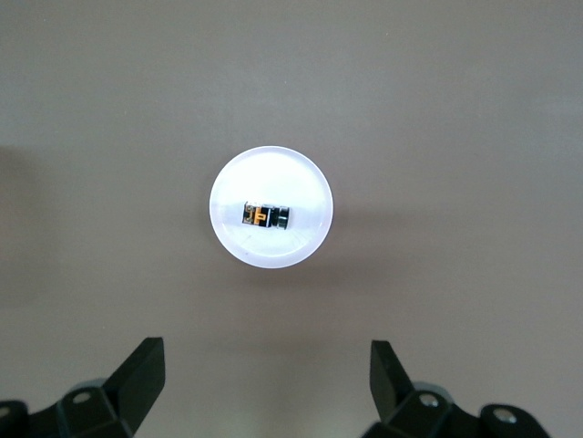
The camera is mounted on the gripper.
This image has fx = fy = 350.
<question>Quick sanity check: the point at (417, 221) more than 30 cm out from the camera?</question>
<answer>Yep.</answer>
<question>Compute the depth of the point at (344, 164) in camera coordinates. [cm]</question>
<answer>53.3 cm.</answer>
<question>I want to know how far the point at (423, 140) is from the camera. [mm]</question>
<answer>526 mm.</answer>
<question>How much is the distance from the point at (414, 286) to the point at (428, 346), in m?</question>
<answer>0.109 m.</answer>
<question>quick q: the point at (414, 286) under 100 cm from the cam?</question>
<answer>Yep.</answer>
